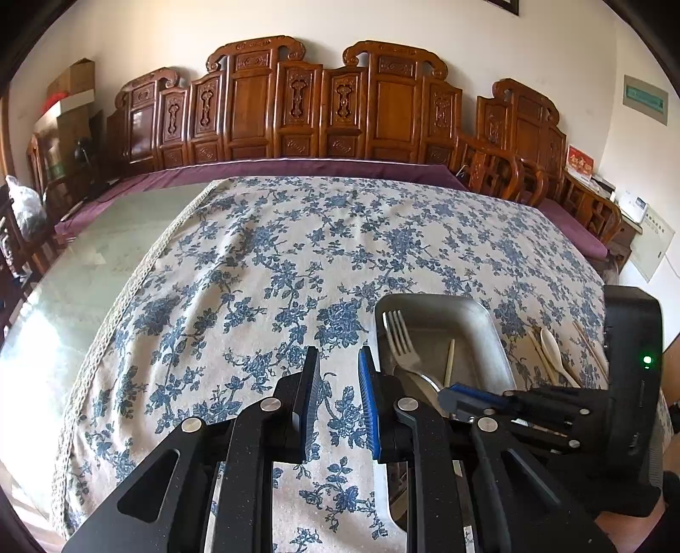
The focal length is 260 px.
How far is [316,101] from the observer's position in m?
1.009

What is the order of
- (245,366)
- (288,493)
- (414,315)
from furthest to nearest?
(414,315) → (245,366) → (288,493)

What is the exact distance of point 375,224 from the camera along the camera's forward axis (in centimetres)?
45.2

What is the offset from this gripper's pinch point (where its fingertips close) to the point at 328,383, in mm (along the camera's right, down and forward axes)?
(-10, 53, 104)

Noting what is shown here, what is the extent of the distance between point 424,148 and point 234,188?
992mm

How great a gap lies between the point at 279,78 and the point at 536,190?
122.7 cm

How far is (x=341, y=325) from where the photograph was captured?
0.286m

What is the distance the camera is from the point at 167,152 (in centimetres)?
107.8

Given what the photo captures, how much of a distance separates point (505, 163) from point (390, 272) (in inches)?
30.87

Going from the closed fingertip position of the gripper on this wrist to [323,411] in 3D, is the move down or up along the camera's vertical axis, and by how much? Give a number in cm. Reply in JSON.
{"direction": "down", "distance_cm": 7.3}

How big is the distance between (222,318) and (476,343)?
28.7 centimetres

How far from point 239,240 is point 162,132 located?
4.318 feet

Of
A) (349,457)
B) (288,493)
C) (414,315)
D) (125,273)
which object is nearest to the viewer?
(288,493)

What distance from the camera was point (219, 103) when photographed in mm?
977

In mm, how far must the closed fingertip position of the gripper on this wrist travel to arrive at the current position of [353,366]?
127

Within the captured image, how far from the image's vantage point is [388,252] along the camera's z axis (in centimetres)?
39.4

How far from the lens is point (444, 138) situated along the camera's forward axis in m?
1.085

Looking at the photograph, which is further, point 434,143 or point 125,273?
point 434,143

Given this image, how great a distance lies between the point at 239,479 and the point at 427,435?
5.2 centimetres

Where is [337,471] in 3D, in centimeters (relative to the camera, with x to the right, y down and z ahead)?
(-0.2, 14.7, 17.4)

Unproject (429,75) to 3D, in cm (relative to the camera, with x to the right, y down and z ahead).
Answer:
(44.3, -106.0, 91.0)

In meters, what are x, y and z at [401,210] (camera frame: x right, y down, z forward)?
(0.125, -0.159, 0.502)

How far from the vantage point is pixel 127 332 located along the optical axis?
0.244 meters

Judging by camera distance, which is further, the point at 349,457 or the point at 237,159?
the point at 237,159

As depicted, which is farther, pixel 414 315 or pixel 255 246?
pixel 255 246

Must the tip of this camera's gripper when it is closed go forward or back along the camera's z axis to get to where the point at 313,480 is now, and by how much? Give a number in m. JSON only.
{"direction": "forward", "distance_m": 0.037}

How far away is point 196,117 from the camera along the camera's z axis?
3.282 feet
